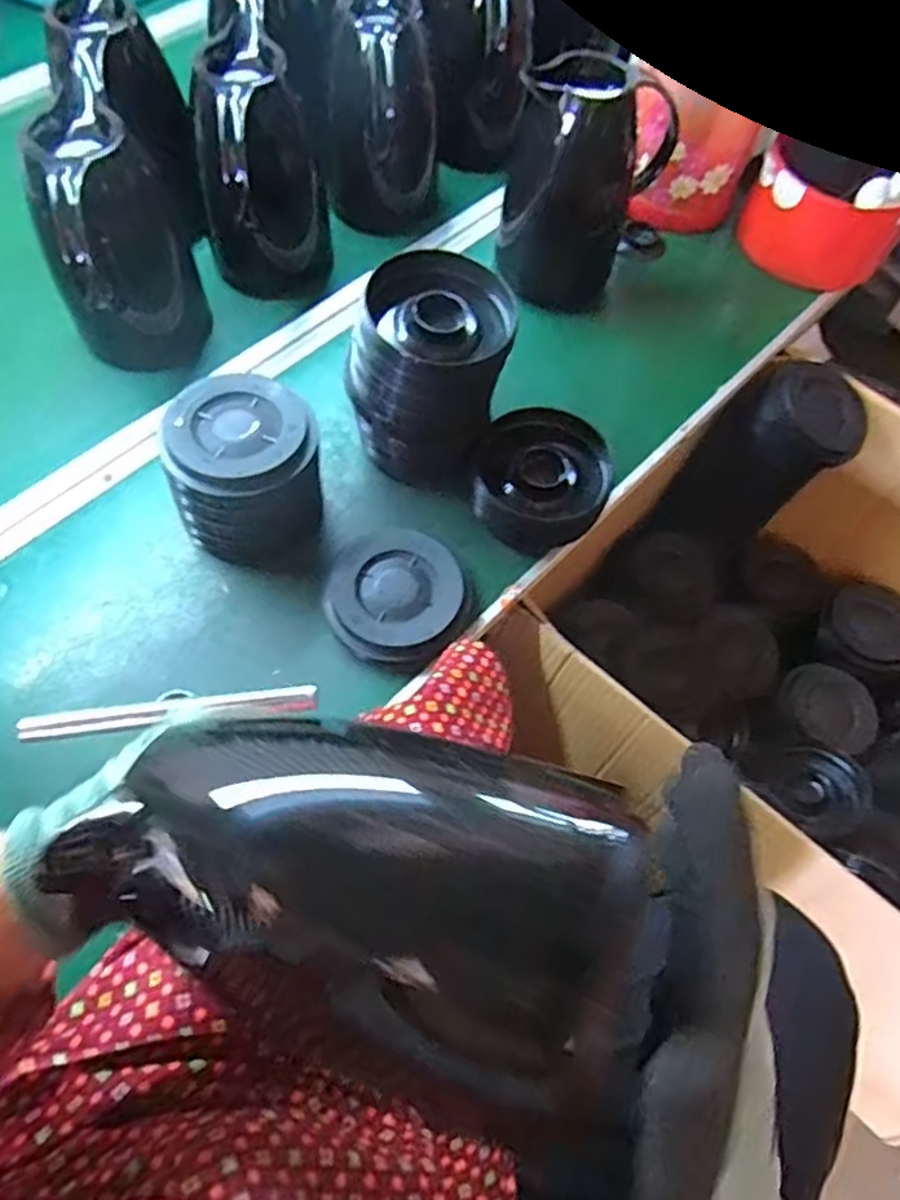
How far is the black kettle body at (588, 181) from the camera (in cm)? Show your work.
Opposite edges: (613, 55), (555, 314)
True size ≈ 27.0 cm
Size in the image = √((613 − 555)² + (314 − 55)²) = 265 px
Focal length ≈ 720 px
Distance from the camera = focal length × true size / size in the image = 720 × 27.0 / 265 = 73.4 cm
